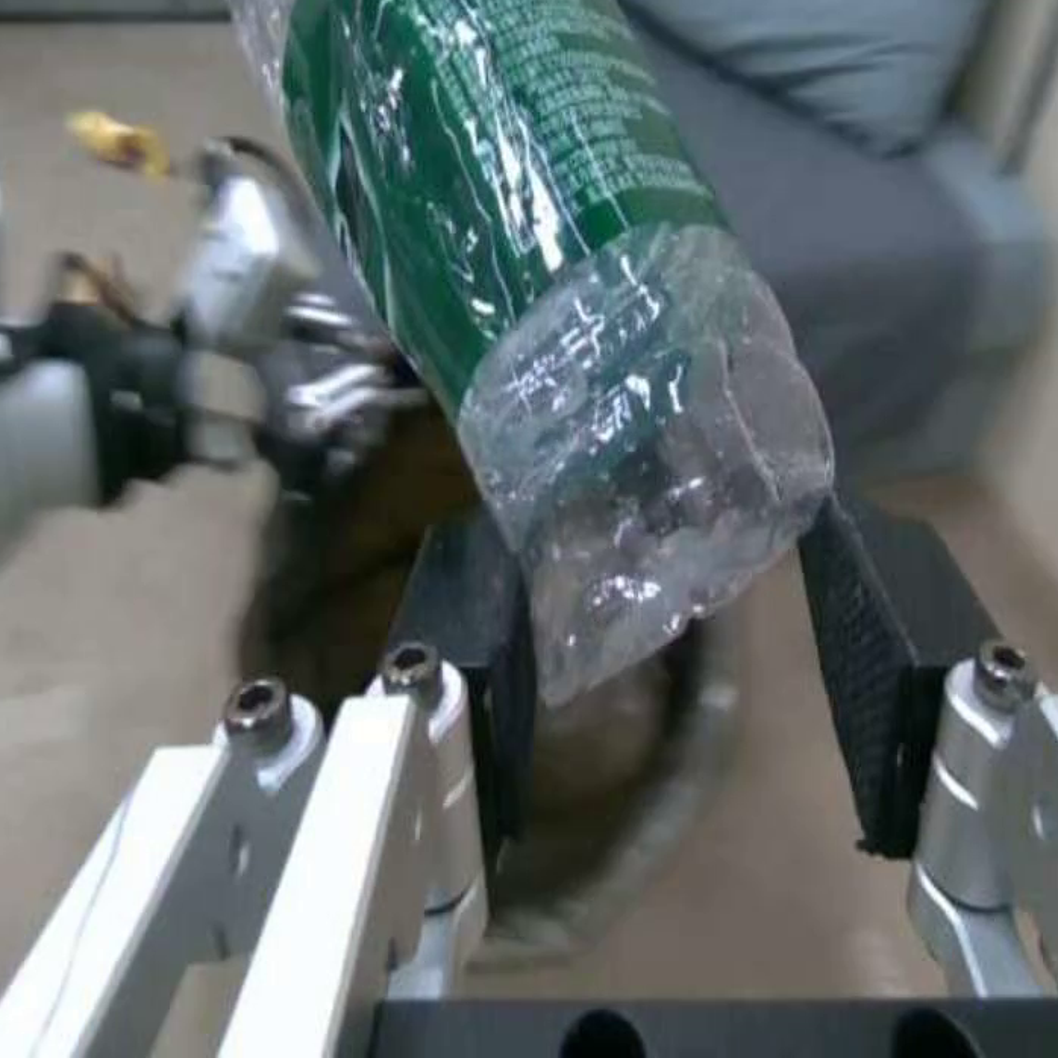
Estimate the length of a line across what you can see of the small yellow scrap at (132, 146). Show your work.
Actual size ≈ 21.2 cm
Edges: (65, 125), (171, 159)
Size in pixels = √((171 - 65)² + (159 - 125)²) = 111 px
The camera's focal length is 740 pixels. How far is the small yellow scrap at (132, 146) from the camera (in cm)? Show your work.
Distance = focal length · actual size / size in pixels = 740 · 21.2 / 111 = 141.3 cm
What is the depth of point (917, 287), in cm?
88.5
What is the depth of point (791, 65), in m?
0.94
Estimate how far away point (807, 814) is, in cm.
77.4
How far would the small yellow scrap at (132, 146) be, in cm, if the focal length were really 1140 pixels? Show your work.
Distance = focal length · actual size / size in pixels = 1140 · 21.2 / 111 = 217.7 cm
